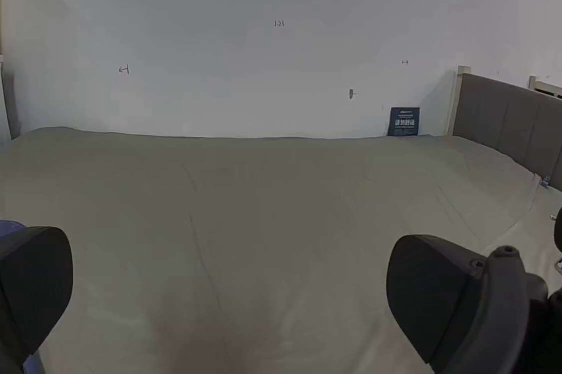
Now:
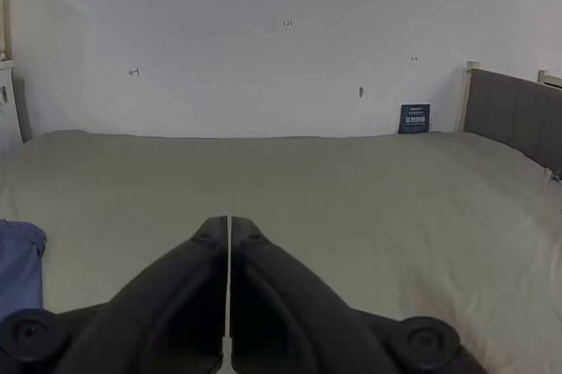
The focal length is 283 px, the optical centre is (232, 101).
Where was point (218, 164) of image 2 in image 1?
[206, 163]
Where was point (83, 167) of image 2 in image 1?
[71, 165]
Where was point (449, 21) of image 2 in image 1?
[441, 25]
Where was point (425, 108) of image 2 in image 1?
[415, 111]
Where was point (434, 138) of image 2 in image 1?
[423, 141]
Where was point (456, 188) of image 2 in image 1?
[445, 192]
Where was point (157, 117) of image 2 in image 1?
[146, 115]
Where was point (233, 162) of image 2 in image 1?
[221, 162]
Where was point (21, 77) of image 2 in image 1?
[11, 72]
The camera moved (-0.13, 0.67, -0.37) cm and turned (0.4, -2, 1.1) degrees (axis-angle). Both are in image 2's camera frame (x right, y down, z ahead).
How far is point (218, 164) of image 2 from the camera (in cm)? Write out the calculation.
Same point in image 1: (206, 163)
Lens distortion: small
Corrected for the turn = (206, 163) rotated by (-0.4, 2, -1.1) degrees = (217, 165)
Parallax in x = 217 - 218 = -1 px, too small to triangulate
Depth by eye ~ 89.6 cm
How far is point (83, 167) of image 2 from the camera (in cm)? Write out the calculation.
Same point in image 1: (71, 165)
Lens distortion: too large to triangulate
Depth by eye ~ 82.1 cm
